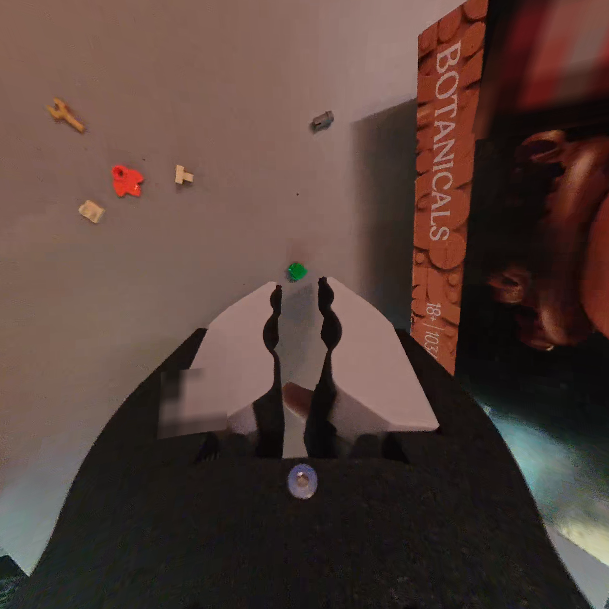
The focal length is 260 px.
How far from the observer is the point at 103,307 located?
0.494 ft

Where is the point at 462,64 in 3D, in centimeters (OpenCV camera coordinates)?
(5.4, -8.2, 8.7)

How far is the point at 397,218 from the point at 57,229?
0.613 feet

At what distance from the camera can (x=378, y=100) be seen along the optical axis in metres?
0.13

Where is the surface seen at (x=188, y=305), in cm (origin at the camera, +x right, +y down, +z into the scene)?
(-7.1, 0.0, 15.5)

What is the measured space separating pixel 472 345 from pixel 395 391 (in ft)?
0.20

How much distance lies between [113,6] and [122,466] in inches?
7.03

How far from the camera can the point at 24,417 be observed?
168 millimetres

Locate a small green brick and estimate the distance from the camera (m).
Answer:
[296,271], 0.148 m

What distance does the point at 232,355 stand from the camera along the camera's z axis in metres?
0.08

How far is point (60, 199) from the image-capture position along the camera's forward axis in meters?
0.13

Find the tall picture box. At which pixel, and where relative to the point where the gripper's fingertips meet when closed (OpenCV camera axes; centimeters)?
(441, 184), offset (5.7, -3.8, -4.0)

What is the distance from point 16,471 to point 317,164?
288mm

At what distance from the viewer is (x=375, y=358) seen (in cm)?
8.1

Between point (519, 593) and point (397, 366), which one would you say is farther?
point (397, 366)

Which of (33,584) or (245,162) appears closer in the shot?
(33,584)

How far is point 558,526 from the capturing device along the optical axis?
0.329ft

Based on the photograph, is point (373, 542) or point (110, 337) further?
point (110, 337)

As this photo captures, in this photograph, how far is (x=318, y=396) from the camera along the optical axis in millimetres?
95
